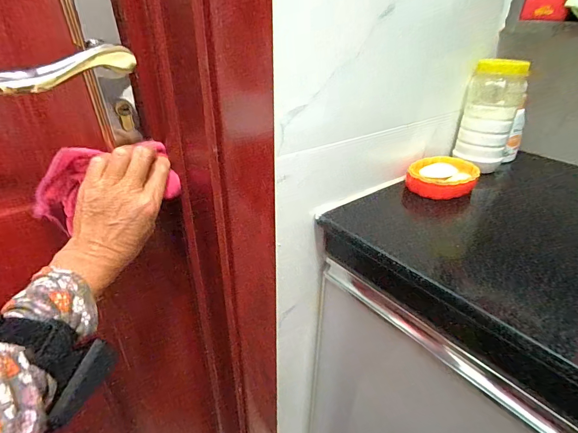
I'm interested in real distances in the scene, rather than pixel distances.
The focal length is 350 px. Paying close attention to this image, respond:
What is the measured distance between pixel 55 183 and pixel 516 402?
0.497 meters

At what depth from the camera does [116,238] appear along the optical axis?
0.333 metres

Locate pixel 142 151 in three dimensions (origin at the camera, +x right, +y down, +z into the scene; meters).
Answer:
(-0.145, -0.064, 0.341)

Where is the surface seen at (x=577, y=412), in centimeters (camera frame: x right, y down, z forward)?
(24.4, 16.5, 29.1)

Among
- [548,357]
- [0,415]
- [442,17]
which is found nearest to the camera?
[0,415]

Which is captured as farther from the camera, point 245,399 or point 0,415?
point 245,399

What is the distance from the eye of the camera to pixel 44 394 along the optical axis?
25.7cm

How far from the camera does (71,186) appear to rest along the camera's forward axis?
34.3 cm

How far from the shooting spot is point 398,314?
1.413 ft

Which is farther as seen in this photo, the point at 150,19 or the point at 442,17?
the point at 442,17

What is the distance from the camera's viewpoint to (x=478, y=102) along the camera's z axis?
578 mm

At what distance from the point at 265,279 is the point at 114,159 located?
0.733ft

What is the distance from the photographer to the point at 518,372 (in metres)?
0.322

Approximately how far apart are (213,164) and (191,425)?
84.7 cm

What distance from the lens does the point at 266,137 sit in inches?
13.85

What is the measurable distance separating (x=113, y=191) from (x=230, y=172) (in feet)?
0.372

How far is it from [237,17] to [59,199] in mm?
241

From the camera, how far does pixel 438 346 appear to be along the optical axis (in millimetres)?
395

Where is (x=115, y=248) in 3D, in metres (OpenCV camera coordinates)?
(-0.166, 0.031, 0.330)

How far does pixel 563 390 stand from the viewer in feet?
0.945

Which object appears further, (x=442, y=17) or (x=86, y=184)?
(x=442, y=17)

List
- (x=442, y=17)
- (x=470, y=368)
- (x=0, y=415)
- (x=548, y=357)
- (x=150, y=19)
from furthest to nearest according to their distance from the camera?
(x=442, y=17), (x=470, y=368), (x=150, y=19), (x=548, y=357), (x=0, y=415)

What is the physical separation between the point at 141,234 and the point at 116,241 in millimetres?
24
